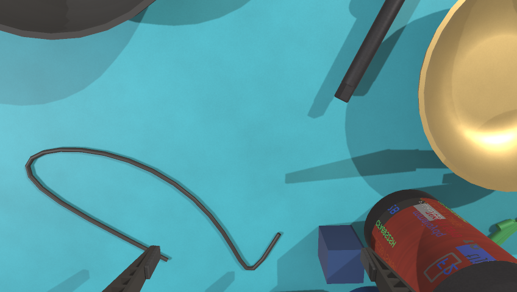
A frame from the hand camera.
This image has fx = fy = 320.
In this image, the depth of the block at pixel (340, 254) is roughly 0.204 m.
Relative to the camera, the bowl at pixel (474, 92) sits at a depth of 0.206 m.
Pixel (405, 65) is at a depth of 0.206 m.
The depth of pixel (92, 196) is 0.228 m.
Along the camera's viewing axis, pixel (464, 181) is 0.226 m out.
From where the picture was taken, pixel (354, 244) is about 0.209 m away.
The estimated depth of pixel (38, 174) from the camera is 0.224 m.
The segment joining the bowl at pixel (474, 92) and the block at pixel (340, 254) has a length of 0.137 m.
